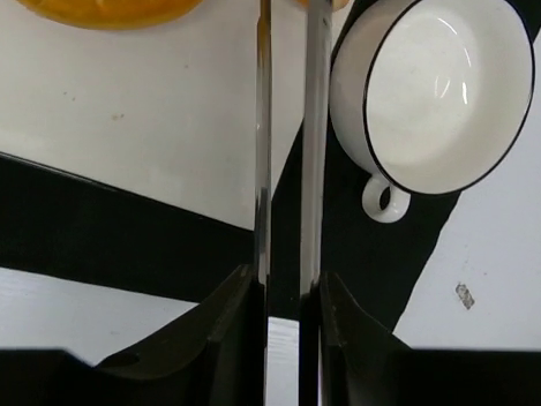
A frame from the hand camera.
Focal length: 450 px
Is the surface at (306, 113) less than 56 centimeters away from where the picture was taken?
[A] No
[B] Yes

[B] Yes

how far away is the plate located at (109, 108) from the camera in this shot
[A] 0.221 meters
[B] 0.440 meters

[A] 0.221 meters

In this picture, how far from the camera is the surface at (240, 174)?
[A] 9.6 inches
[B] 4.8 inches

[A] 9.6 inches

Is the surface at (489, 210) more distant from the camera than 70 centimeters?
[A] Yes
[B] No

[B] No

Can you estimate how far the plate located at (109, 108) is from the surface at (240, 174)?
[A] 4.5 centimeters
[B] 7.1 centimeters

[B] 7.1 centimeters

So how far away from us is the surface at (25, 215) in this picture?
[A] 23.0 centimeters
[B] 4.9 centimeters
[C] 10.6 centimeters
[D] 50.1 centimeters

[A] 23.0 centimeters

